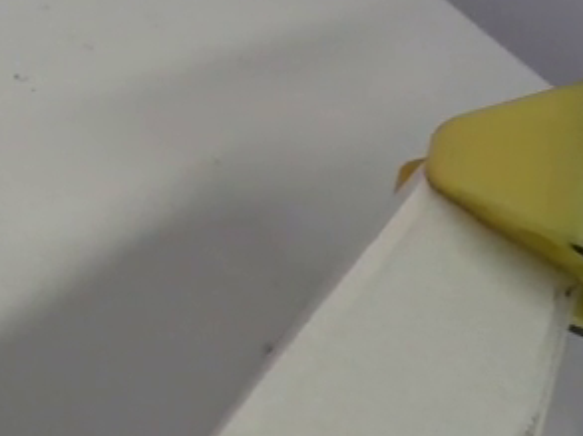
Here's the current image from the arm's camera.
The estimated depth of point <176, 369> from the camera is 9.1 inches.
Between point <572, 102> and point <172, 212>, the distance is 6.1 inches.
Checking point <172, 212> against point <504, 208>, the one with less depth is point <504, 208>.
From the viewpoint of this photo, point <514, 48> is 24.8 inches away.
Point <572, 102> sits 6.2 inches from the camera.
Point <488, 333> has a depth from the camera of 5.9 inches.
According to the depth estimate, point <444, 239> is 6.2 inches from the camera.
